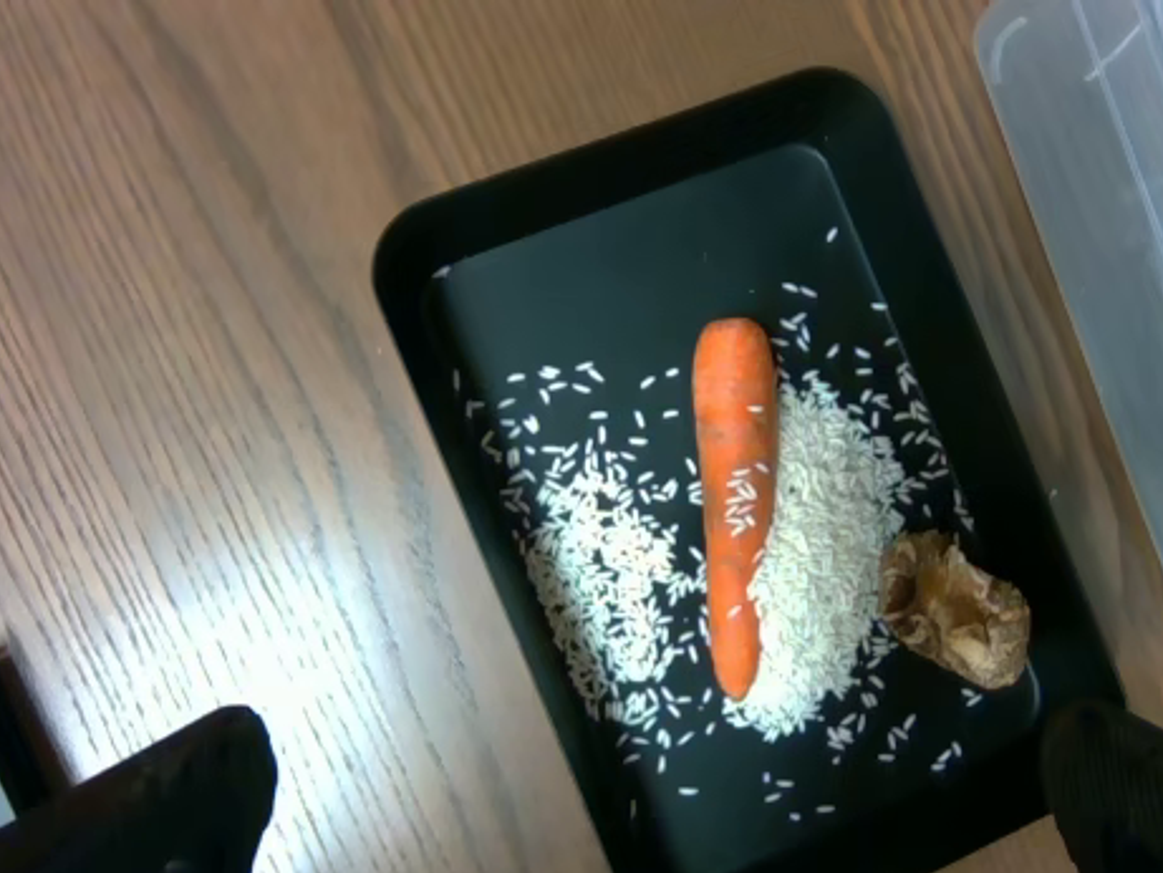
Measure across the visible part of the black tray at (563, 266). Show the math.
True span ≈ 19.7 cm
Edge pixels: (504, 609), (1005, 406)
Span in pixels = √((1005 - 504)² + (609 - 406)²) = 541 px
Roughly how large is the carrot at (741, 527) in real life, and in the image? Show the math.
True span ≈ 13.3 cm
Edge pixels: (731, 319), (750, 684)
Span in pixels = √((750 - 731)² + (684 - 319)²) = 365 px
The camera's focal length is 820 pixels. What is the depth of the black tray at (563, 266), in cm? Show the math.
Depth = focal length × true span / span in pixels = 820 × 19.7 / 541 = 29.9 cm
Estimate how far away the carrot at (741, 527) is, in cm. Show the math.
Depth = focal length × true span / span in pixels = 820 × 13.3 / 365 = 29.9 cm
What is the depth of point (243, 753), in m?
0.09
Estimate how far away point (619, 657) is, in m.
0.30
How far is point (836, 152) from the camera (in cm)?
31.8
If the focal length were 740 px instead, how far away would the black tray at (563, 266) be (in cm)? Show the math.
Depth = focal length × true span / span in pixels = 740 × 19.7 / 541 = 26.9 cm
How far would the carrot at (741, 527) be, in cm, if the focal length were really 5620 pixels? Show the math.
Depth = focal length × true span / span in pixels = 5620 × 13.3 / 365 = 204.8 cm
